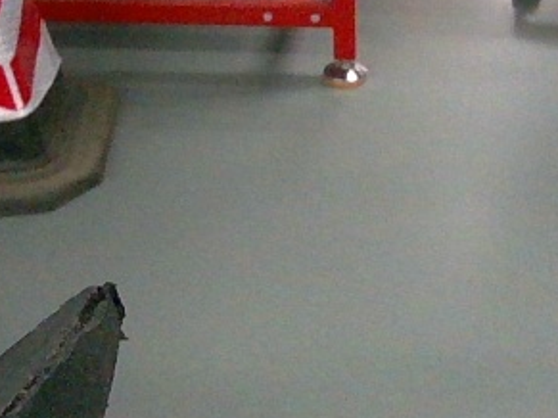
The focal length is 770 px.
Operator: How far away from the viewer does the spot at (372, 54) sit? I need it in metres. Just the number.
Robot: 1.48
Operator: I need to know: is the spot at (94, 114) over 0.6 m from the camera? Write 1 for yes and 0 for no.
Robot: 1
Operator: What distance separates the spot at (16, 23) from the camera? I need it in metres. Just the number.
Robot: 1.11
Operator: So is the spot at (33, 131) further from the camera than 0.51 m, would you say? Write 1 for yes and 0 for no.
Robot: 1
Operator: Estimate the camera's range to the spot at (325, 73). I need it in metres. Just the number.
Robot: 1.40
